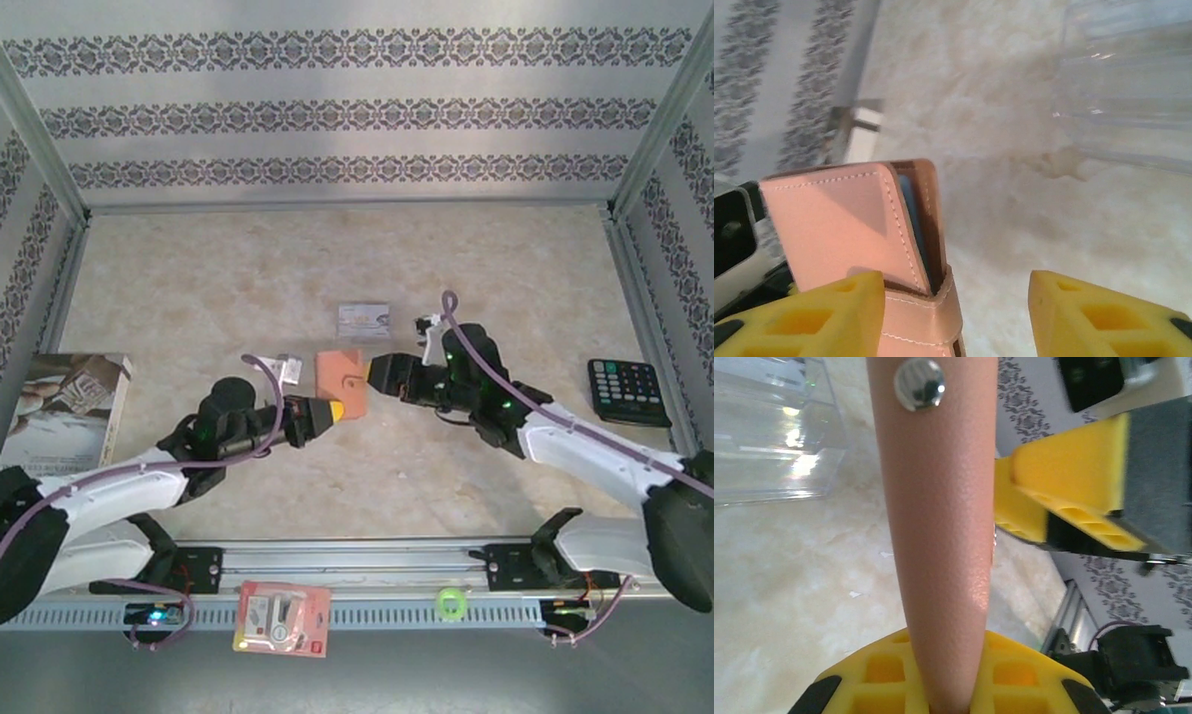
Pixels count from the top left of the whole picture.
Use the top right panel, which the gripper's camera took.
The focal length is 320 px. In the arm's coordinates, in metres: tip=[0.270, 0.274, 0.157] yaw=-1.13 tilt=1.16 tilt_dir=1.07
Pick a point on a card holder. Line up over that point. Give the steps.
Card holder: at (849, 227)
Spot straight below the gripper: (1169, 288)
Offset right in the picture: about -0.033 m
Offset up in the picture: about 0.020 m
Picture right, in the arm's axes = (cos(yaw), sin(yaw)) = (cos(-1.13), sin(-1.13)) = (0.427, -0.904)
Picture up, in the arm's axes = (-sin(yaw), cos(yaw)) = (0.904, 0.427)
Move = offset right * picture right + offset up * picture up = -0.033 * (0.427, -0.904) + 0.020 * (0.904, 0.427) = (0.004, 0.038) m
Goal = tip + move = (0.270, 0.274) + (0.004, 0.038) = (0.274, 0.312) m
Distance to move = sqrt(0.004^2 + 0.038^2) = 0.038 m
Lined up to begin with (within 0.02 m)? 0.038 >= 0.02, so no
